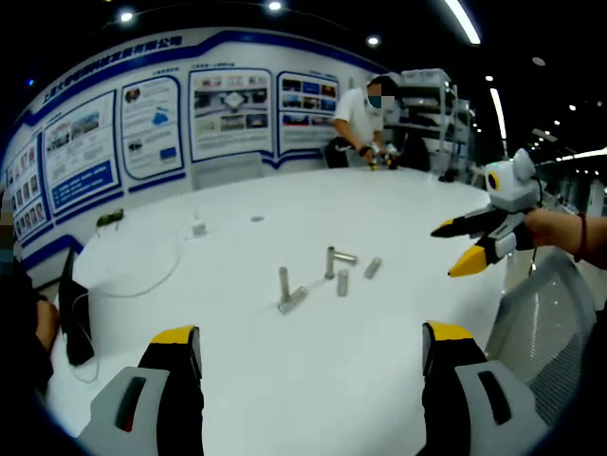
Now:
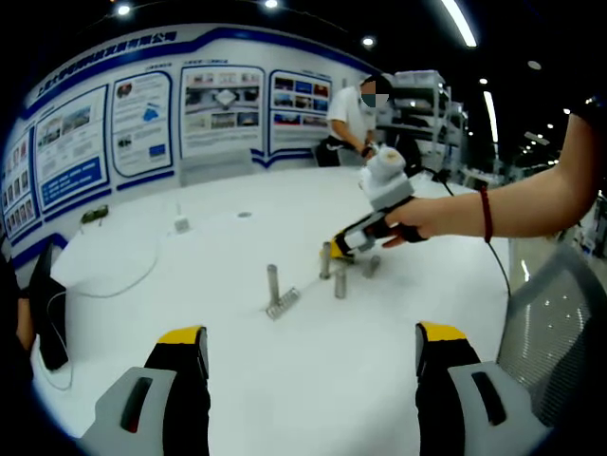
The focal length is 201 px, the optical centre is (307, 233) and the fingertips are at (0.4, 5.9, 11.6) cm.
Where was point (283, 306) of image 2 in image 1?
[293, 303]
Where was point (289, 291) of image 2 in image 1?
[298, 289]
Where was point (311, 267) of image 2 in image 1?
[318, 268]
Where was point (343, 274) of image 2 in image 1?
[346, 273]
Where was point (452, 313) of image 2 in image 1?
[452, 311]
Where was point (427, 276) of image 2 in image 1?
[427, 276]
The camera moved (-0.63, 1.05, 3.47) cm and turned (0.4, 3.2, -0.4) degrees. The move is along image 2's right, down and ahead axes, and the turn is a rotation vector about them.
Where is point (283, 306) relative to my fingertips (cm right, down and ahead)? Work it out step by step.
In image 1: (293, 303)
Lens distortion: small
Without the rotation = (293, 303) rotated by (-0.4, -3.2, 0.4) degrees = (281, 305)
Shift in x = 281 - 283 = -2 px, too small to triangulate
Depth by eye: about 24.1 cm
Right of the camera: about -3.1 cm
Down from the camera: about 9.3 cm
Offset = (right, down, depth) - fingertips = (-3.1, 9.3, 24.1) - (0.4, 5.9, 11.6) = (-3.5, 3.4, 12.5) cm
Would the fingertips close on that exact spot? no
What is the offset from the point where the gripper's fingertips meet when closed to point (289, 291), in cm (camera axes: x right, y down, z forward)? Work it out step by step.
In image 1: (298, 289)
Lens distortion: small
Without the rotation = (298, 289) rotated by (-0.4, -3.2, 0.4) degrees = (286, 291)
Shift in x = 286 - 289 = -3 px, too small to triangulate
Depth by eye: about 26.0 cm
Right of the camera: about -2.4 cm
Down from the camera: about 7.7 cm
Offset = (right, down, depth) - fingertips = (-2.4, 7.7, 26.0) - (0.4, 5.9, 11.6) = (-2.8, 1.8, 14.4) cm
Would the fingertips close on that exact spot? no
